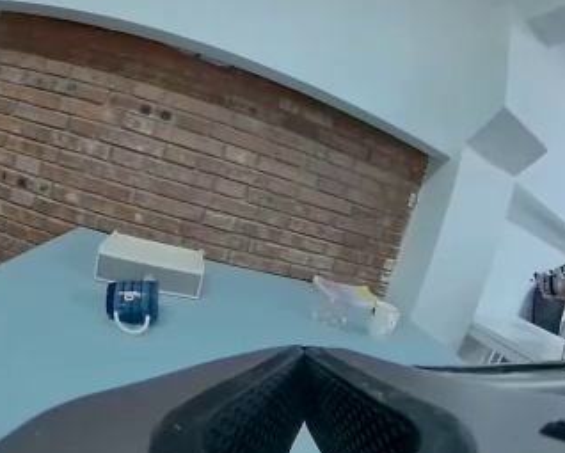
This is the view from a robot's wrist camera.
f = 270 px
how about the spot at x=368, y=174, is it farther than 30in from the camera
Yes or no?
yes
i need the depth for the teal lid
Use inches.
not in the image
Does this frame include the white box? Yes or no?
yes
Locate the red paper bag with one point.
not in frame
